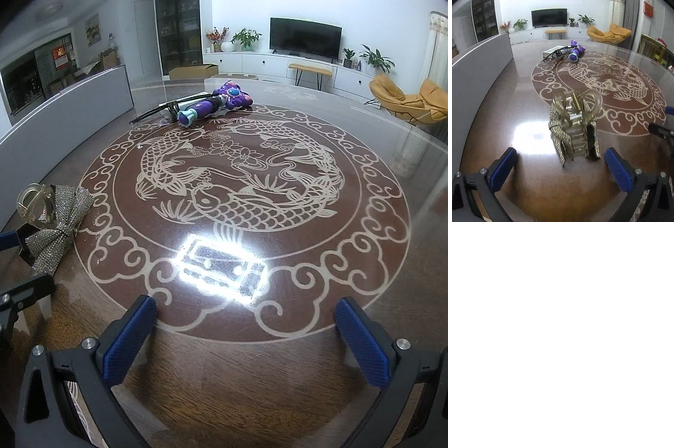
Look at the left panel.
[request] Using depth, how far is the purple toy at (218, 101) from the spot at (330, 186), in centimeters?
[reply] They're about 20.3 cm apart.
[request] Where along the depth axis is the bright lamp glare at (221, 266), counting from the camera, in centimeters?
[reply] It's 13.1 cm away.
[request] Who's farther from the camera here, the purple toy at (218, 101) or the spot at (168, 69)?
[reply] That's the spot at (168, 69).
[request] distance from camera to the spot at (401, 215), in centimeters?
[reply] Somewhere near 14.4 cm.
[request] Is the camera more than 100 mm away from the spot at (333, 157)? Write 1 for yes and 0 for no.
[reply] 1
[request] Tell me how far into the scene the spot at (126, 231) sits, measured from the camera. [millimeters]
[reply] It's roughly 156 mm from the lens.
